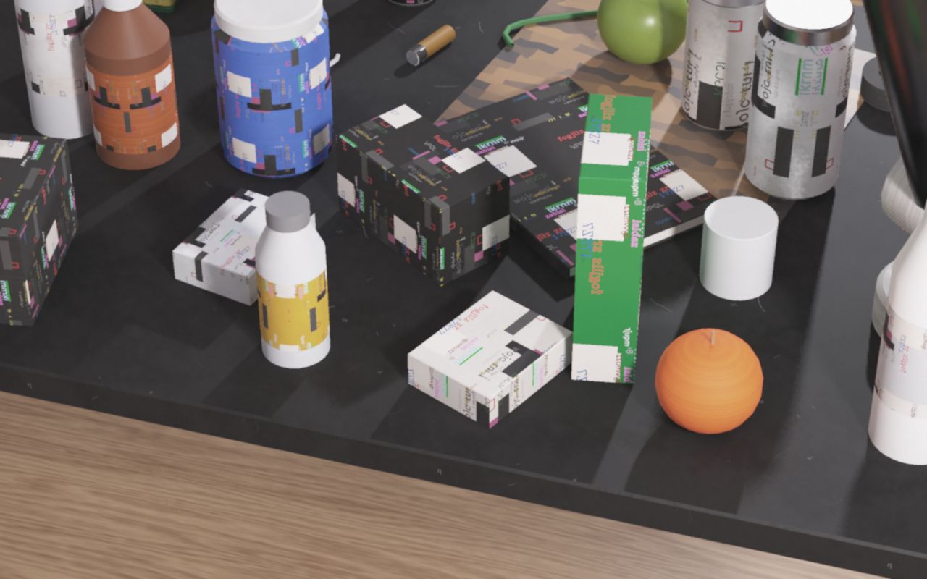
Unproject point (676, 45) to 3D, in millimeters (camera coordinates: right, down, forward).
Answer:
(175, -200, 1825)

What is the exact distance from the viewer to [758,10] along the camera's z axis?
1704 millimetres

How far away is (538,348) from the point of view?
152.4 centimetres

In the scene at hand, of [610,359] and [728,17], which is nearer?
[610,359]

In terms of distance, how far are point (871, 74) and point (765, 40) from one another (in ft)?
0.675

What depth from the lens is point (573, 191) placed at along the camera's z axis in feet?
5.548

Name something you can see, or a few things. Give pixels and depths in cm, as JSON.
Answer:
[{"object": "bottle", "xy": [292, 284], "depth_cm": 150.5}]

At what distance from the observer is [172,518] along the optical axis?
7.714 ft

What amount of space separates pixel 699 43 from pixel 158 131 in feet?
1.392

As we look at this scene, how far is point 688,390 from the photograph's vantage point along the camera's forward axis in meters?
1.458

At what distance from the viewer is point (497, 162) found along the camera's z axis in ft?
5.646

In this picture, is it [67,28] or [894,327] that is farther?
[67,28]

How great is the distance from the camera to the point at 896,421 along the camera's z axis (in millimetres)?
1458

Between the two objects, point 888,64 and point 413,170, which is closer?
point 888,64

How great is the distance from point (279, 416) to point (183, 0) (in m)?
0.554

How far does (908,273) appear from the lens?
1395mm

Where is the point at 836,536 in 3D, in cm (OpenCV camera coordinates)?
(23.8, 15.8, 142.2)

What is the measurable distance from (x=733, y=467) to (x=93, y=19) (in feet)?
1.989
